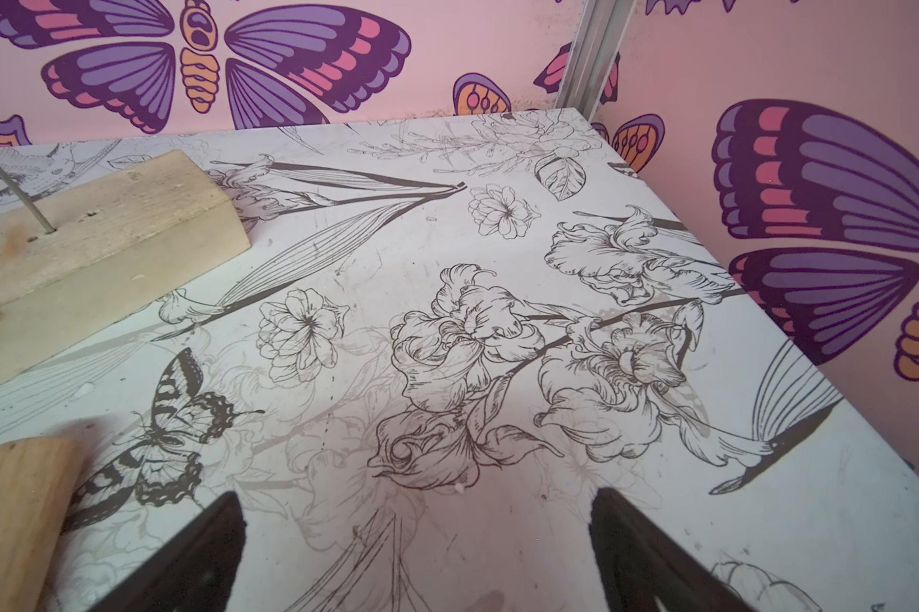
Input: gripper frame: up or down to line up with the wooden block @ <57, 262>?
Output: Up
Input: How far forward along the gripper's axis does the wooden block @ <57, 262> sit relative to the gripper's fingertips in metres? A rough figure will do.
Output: Approx. 0.12m
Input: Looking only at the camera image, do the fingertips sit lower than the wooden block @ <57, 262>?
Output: Yes
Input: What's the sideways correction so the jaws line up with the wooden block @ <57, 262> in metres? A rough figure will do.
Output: Left by 0.20m
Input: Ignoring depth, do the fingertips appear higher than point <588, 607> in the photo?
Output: Yes
